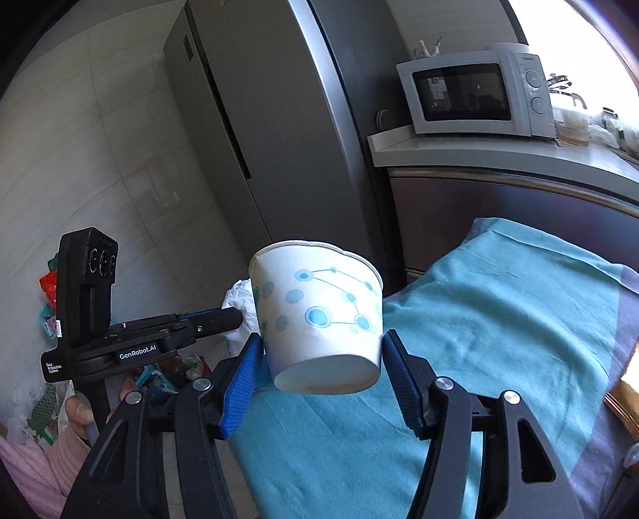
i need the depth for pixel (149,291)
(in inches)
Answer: 43.1 in
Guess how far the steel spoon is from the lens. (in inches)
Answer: I can't tell, because I don't see any steel spoon.
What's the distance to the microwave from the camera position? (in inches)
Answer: 17.1 in
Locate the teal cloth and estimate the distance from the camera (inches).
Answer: (499,319), 7.2 in
